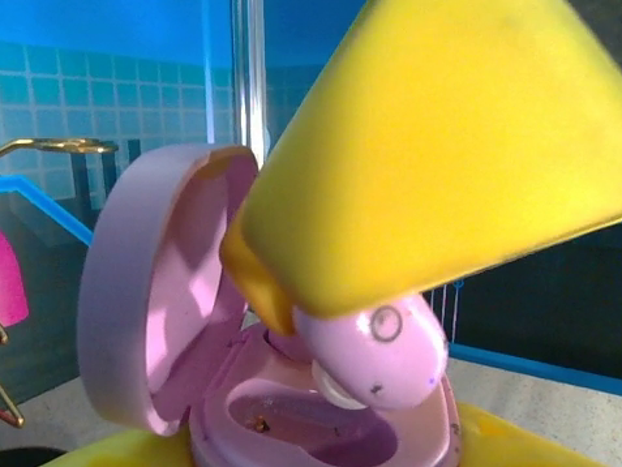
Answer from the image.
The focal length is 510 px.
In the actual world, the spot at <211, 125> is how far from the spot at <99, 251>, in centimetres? About 79.0 centimetres
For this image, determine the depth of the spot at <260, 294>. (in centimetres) About 6.4 centimetres
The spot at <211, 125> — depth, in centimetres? About 81.5 centimetres
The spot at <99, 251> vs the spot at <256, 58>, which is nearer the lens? The spot at <99, 251>
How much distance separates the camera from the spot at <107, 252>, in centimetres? About 5.5 centimetres
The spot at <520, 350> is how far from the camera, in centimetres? About 71.5 centimetres
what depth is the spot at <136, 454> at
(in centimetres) About 6.8 centimetres
